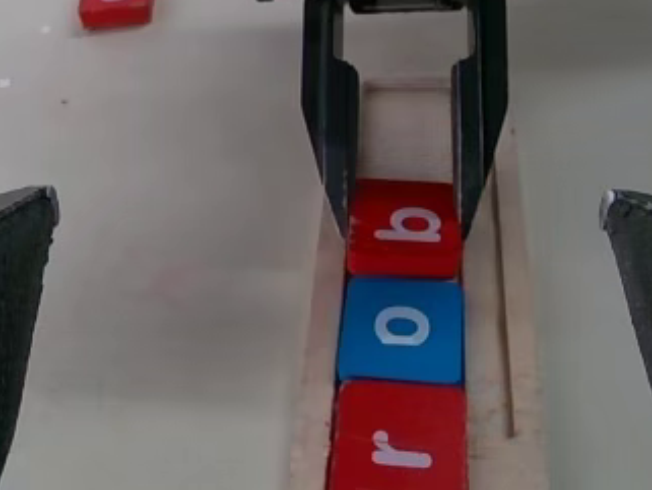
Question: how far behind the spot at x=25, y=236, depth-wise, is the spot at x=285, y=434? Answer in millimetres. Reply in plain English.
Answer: I'd say 111 mm.

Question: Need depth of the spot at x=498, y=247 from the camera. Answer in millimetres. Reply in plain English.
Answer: Roughly 231 mm.

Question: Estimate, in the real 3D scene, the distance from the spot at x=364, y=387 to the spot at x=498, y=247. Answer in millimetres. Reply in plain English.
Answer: Roughly 59 mm in a straight line.

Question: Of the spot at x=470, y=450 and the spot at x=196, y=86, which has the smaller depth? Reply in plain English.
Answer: The spot at x=470, y=450 is nearer.

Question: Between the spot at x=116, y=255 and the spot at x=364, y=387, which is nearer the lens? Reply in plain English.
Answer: Pretty sure it's the spot at x=364, y=387.

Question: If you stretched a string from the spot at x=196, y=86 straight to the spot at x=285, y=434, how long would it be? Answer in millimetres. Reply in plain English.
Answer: About 138 mm apart.

